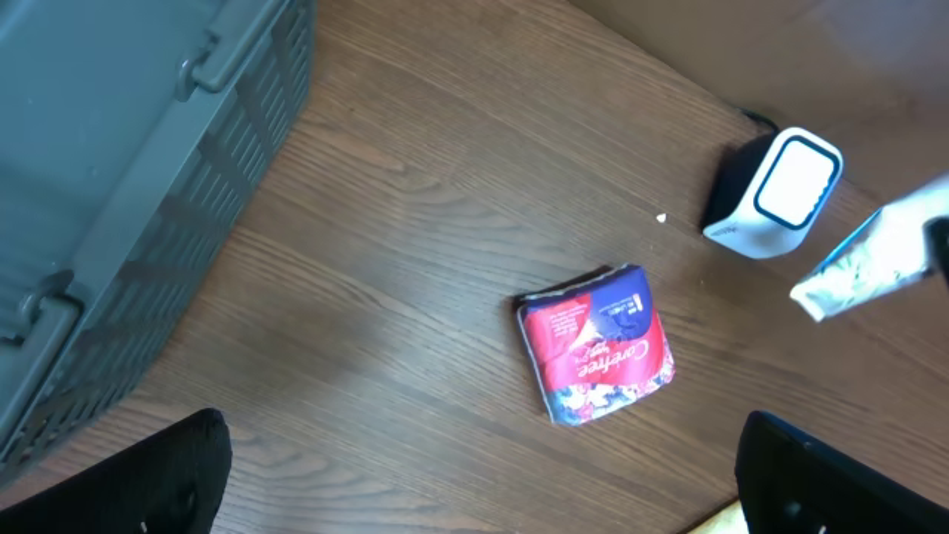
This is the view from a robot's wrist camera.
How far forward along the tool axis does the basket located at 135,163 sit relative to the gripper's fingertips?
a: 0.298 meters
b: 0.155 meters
b
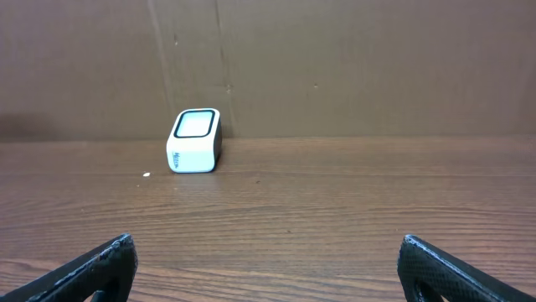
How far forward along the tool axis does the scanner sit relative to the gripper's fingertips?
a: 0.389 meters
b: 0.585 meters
a
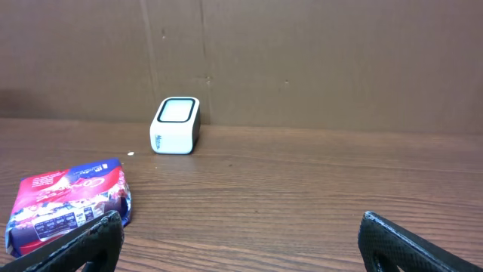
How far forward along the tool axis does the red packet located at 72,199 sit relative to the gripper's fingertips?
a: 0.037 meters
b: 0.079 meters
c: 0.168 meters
c
